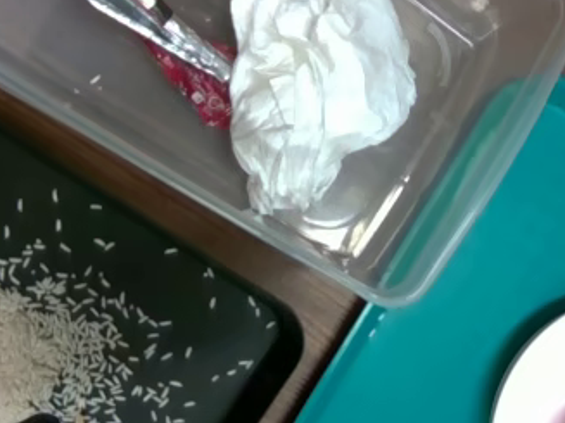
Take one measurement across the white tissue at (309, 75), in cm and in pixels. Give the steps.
Actual span ≈ 10.0 cm
Edges: (232, 75), (413, 75)
Span in the image = 413 − 232 = 181 px
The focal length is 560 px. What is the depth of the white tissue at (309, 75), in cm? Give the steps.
Distance from the camera = focal length × actual span ÷ span in the image = 560 × 10.0 ÷ 181 = 30.9 cm
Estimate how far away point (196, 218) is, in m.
0.334
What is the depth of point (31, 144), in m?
0.311
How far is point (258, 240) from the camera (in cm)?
34.2
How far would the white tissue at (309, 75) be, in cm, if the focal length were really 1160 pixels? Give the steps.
Distance from the camera = focal length × actual span ÷ span in the image = 1160 × 10.0 ÷ 181 = 64.1 cm
